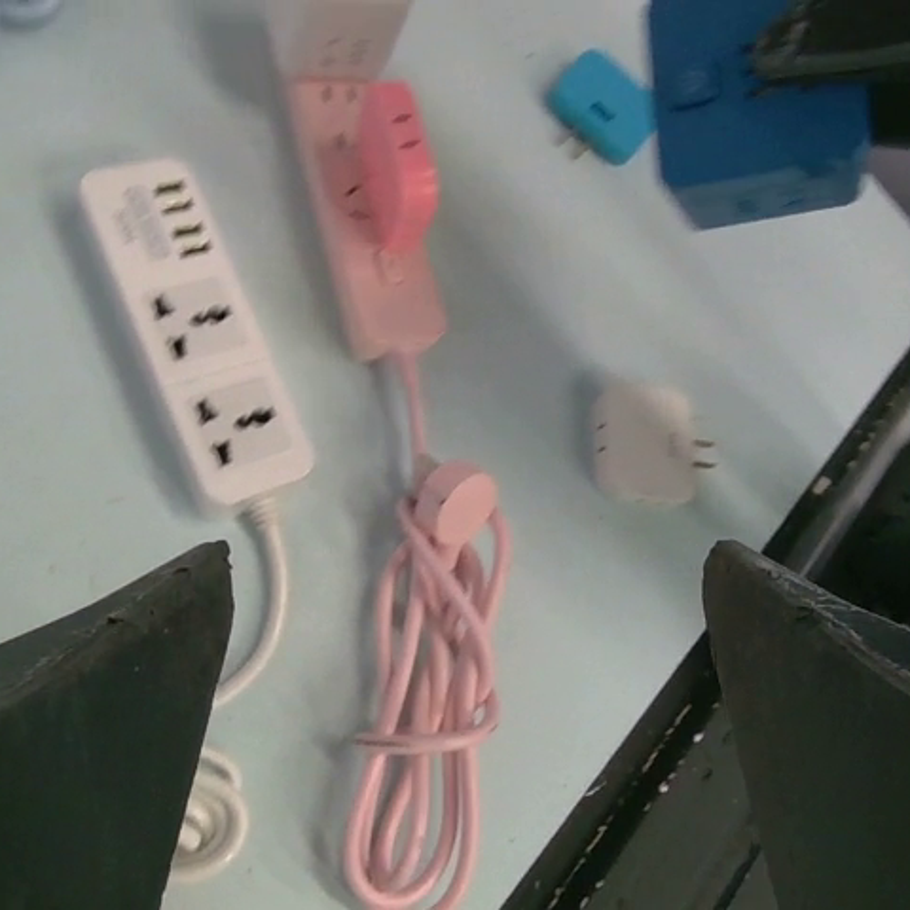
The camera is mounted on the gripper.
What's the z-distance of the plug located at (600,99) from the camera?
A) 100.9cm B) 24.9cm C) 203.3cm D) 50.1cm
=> D) 50.1cm
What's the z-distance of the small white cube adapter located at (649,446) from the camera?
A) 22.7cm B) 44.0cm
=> B) 44.0cm
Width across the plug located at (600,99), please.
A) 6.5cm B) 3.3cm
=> A) 6.5cm
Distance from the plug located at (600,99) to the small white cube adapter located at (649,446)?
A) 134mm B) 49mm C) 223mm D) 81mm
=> C) 223mm
